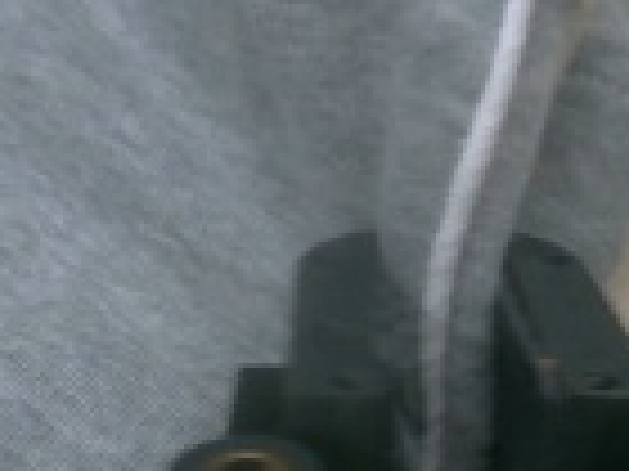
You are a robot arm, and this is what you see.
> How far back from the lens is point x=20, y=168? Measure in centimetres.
13.0
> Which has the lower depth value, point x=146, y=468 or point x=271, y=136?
point x=146, y=468
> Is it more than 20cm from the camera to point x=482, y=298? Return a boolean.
false
